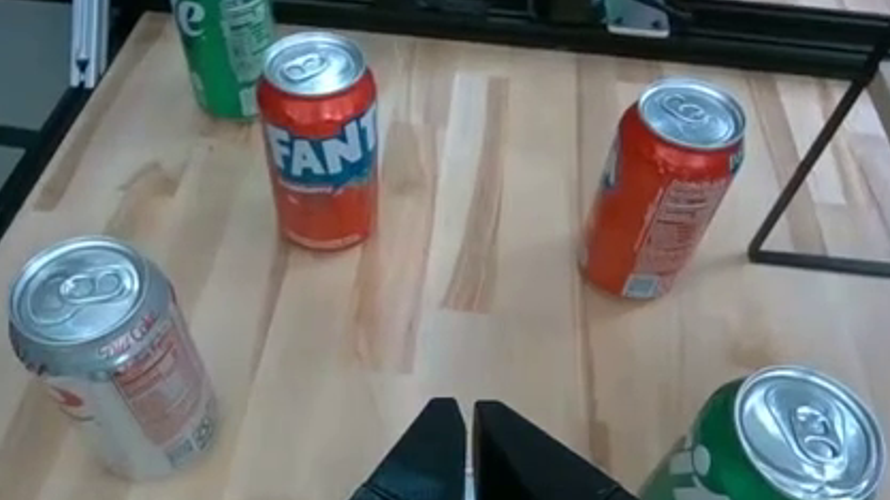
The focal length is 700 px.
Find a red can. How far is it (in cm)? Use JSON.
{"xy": [316, 88], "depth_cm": 35.4}
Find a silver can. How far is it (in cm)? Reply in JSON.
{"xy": [103, 342], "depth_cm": 26.6}
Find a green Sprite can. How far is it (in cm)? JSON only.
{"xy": [767, 479], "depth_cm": 23.5}
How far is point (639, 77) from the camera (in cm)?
56.6
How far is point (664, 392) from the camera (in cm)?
39.4
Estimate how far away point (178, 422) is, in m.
0.324
